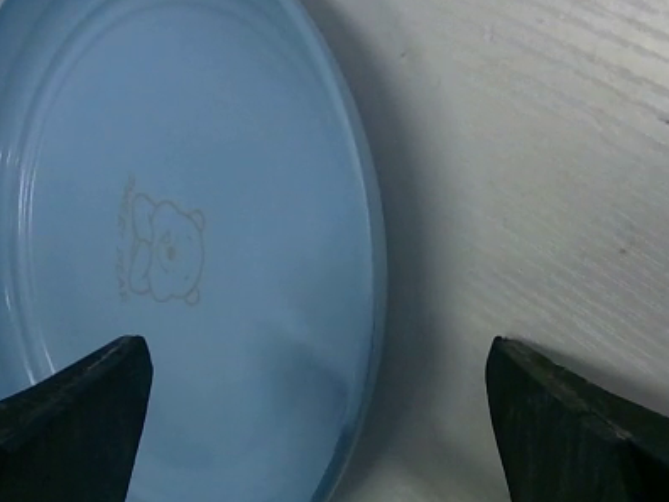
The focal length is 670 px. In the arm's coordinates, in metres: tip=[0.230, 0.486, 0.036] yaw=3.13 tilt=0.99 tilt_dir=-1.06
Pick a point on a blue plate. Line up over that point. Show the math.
Blue plate: at (161, 173)
Going straight down, the gripper lands at: (369, 339)
Offset right in the image ≈ -0.080 m
Offset up in the image ≈ 0.046 m
Image right, in the arm's axes = (cos(yaw), sin(yaw)) = (cos(3.13), sin(3.13)) = (-1.000, 0.012)
Image up, in the arm's axes = (-sin(yaw), cos(yaw)) = (-0.012, -1.000)
Move = offset right × image right + offset up × image up = -0.080 × (-1.000, 0.012) + 0.046 × (-0.012, -1.000) = (0.079, -0.047) m
New position = tip + move = (0.230, 0.486) + (0.079, -0.047) = (0.309, 0.439) m
Distance to move = √(0.079² + (-0.047)²) = 0.092 m
Lined up before the move (within 0.02 m)? 0.092 ≥ 0.02, so no
